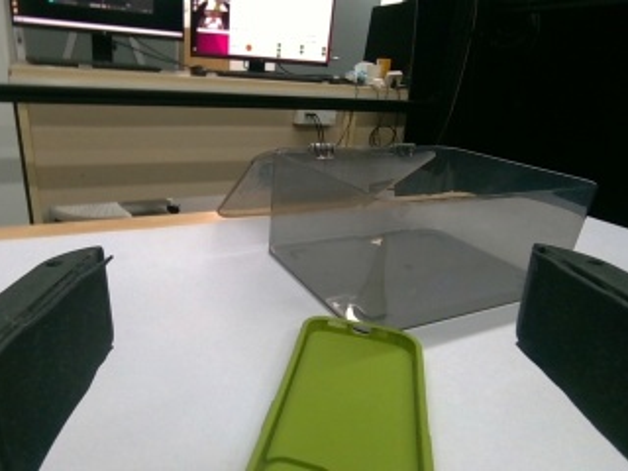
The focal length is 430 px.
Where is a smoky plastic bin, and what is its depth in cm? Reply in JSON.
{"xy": [409, 224], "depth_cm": 26.6}
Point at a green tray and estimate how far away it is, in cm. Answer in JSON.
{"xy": [346, 422], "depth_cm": 21.6}
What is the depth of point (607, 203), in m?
1.243
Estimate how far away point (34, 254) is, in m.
0.377
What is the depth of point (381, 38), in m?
2.100
